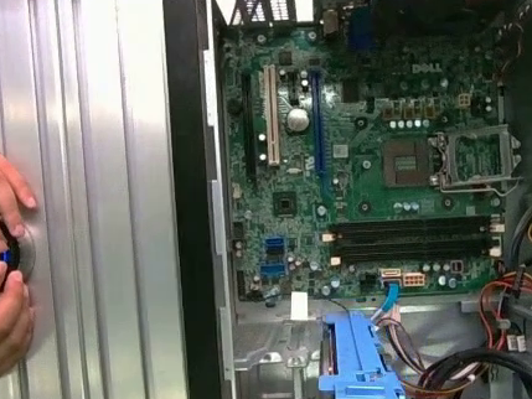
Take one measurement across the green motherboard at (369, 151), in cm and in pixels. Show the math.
Actual size ≈ 21.6 cm
Opposite edges: (365, 50), (376, 292)
Size in the image = √((376 - 365)² + (292 - 50)²) = 242 px
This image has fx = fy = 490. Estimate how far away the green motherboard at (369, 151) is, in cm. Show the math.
Depth = focal length × actual size / size in the image = 490 × 21.6 / 242 = 43.7 cm
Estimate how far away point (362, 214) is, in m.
0.44
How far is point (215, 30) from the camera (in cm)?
40.8
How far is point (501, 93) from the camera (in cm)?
43.7
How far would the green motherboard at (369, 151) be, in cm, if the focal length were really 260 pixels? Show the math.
Depth = focal length × actual size / size in the image = 260 × 21.6 / 242 = 23.2 cm
